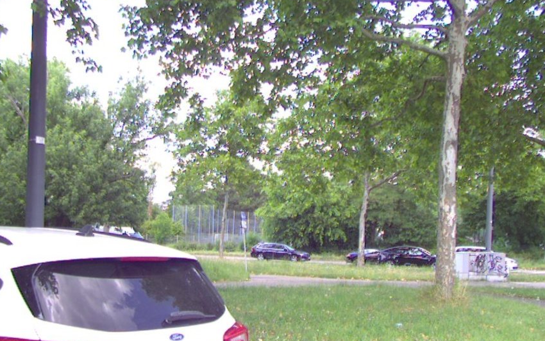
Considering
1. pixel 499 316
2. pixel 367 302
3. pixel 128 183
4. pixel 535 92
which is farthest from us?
pixel 128 183

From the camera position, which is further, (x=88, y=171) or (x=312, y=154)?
(x=312, y=154)

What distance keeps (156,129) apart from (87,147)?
3.36 metres

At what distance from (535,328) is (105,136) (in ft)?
70.6

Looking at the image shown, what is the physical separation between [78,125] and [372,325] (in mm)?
21403

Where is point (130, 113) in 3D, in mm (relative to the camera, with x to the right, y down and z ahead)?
(-6117, -2377, 27089)

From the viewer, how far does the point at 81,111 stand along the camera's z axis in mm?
28190

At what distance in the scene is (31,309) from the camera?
2.70 m

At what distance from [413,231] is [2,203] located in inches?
1875

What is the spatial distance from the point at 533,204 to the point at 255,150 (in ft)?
124

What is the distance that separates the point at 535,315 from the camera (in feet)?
38.6

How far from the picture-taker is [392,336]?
8.59m

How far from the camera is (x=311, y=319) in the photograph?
388 inches

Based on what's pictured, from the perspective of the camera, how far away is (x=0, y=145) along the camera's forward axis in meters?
26.0

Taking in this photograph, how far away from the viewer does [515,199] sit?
71.8 m

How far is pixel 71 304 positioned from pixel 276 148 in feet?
115

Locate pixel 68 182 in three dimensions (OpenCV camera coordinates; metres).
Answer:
(-7.91, 0.40, 23.92)

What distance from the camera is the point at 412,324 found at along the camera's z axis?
945cm

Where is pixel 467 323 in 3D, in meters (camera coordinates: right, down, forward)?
(3.04, 2.33, 10.33)

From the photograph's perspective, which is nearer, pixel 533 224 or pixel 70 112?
pixel 70 112

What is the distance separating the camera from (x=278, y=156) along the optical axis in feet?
138

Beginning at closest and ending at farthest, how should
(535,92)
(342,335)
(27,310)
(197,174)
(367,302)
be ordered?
(27,310) → (342,335) → (367,302) → (535,92) → (197,174)

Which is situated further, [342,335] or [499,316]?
[499,316]
